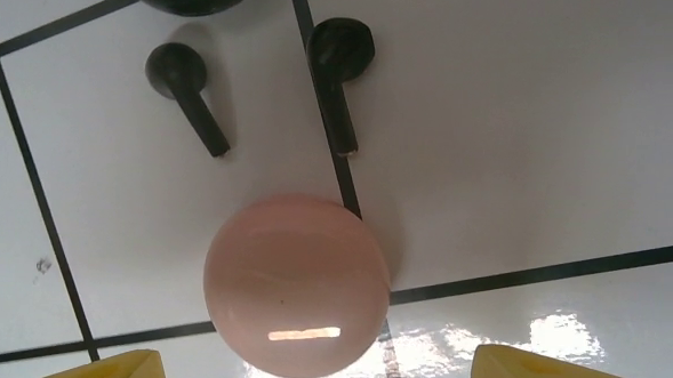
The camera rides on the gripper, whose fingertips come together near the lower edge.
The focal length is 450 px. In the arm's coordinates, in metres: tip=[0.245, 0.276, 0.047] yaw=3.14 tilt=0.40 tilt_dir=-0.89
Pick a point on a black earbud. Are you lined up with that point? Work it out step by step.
Black earbud: at (342, 50)
Spot straight below the gripper: (337, 329)
Error right in the picture ≈ 0.001 m
Error up in the picture ≈ 0.069 m
Picture right, in the arm's axes = (cos(yaw), sin(yaw)) = (cos(3.14), sin(3.14)) = (-1.000, 0.002)
Picture up, in the arm's axes = (-sin(yaw), cos(yaw)) = (-0.002, -1.000)
Move = error right * picture right + error up * picture up = 0.001 * (-1.000, 0.002) + 0.069 * (-0.002, -1.000) = (-0.001, -0.069) m
Target = tip + move = (0.245, 0.276) + (-0.001, -0.069) = (0.244, 0.207) m
Distance to move = sqrt((-0.001)^2 + (-0.069)^2) = 0.069 m
Lined up (within 0.02 m)? 0.069 >= 0.02, so no
